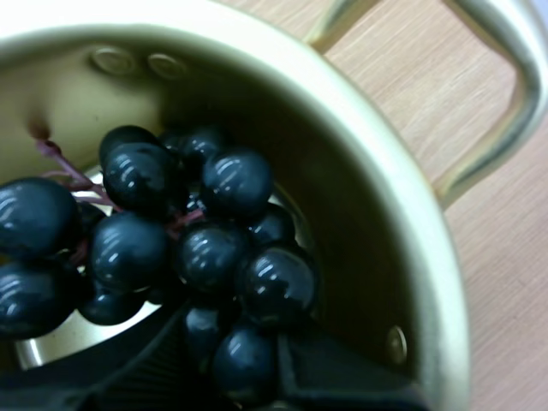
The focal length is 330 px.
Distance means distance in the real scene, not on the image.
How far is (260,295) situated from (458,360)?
4.2 cm

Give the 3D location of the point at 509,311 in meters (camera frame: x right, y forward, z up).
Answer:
(0.101, 0.142, -0.044)

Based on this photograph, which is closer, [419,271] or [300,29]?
[419,271]

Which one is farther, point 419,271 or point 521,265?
point 521,265

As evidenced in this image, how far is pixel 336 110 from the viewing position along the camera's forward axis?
2.77 inches

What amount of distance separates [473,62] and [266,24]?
0.127 metres

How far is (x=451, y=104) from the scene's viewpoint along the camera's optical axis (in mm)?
150

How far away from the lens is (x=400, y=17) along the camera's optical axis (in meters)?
0.153

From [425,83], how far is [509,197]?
0.063 meters

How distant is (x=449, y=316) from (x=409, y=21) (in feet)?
0.466

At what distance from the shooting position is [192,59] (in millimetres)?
78

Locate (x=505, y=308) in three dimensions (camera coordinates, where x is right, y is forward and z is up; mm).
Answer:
(99, 142, -43)

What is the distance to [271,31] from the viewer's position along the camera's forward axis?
0.071 meters

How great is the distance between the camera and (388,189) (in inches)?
2.74

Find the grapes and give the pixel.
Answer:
[205,248]

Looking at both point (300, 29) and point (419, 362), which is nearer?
point (419, 362)

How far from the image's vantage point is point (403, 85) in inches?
5.90

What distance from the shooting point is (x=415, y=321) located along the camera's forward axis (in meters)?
0.070
